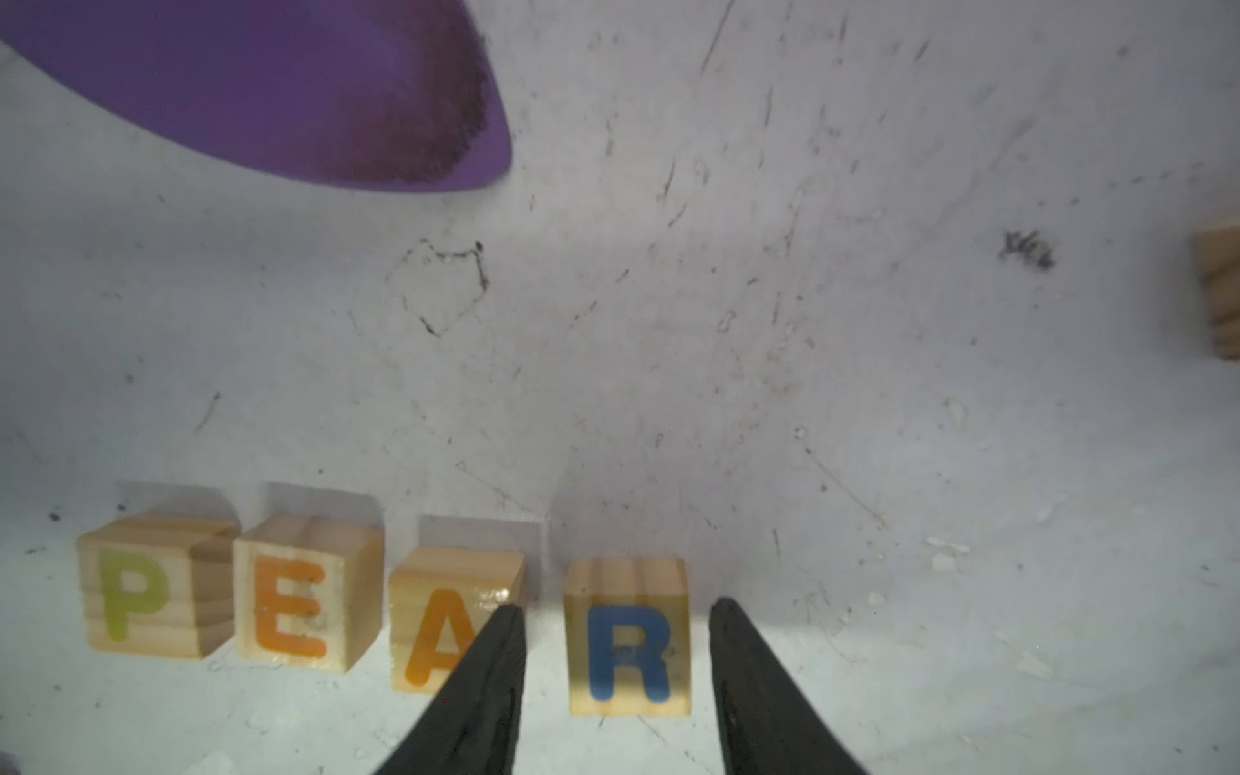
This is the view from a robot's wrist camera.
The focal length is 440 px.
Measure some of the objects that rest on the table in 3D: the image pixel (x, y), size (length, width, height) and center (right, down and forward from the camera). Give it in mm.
wooden letter block: [627, 620], [29, 28, 18], [2, 55, 108] mm

